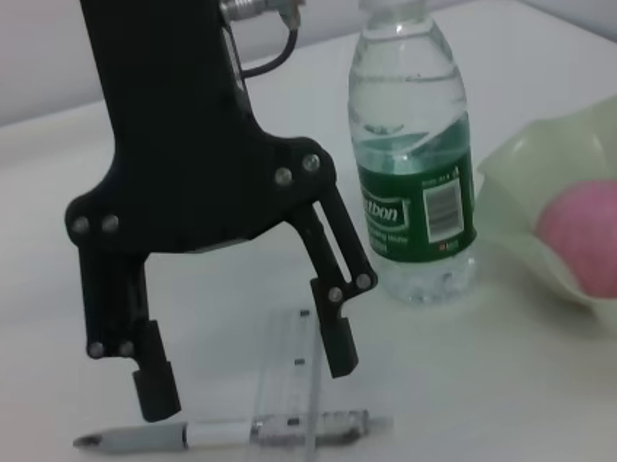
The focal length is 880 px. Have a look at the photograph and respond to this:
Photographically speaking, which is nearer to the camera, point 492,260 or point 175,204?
point 175,204

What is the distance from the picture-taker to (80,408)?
44.9 centimetres

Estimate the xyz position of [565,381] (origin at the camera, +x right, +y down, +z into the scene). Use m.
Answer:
(0.118, 0.069, 0.402)

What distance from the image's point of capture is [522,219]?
1.539ft

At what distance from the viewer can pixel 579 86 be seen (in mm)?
681

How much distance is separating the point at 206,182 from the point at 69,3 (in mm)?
559

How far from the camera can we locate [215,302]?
511 mm

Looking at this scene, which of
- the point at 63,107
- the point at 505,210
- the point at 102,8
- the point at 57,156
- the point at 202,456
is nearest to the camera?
the point at 102,8

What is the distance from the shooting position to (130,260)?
306mm

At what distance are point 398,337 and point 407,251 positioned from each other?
0.045 m

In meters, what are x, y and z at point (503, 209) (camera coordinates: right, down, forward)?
(0.103, -0.012, 0.462)

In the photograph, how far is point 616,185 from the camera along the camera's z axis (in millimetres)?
428

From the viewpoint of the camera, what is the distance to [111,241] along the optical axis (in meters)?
0.296

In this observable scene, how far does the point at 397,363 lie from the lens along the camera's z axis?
43.4 centimetres

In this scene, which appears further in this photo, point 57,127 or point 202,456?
point 57,127

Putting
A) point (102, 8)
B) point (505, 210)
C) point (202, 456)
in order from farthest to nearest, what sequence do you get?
point (505, 210)
point (202, 456)
point (102, 8)

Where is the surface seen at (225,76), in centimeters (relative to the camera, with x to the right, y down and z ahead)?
(-2.7, -4.9, 28.6)

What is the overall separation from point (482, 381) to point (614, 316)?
68mm

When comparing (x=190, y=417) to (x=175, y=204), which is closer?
(x=175, y=204)

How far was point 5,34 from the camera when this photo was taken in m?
0.785

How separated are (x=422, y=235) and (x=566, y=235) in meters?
0.071

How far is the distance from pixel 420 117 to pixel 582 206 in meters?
0.089

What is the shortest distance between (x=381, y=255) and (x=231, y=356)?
95 millimetres
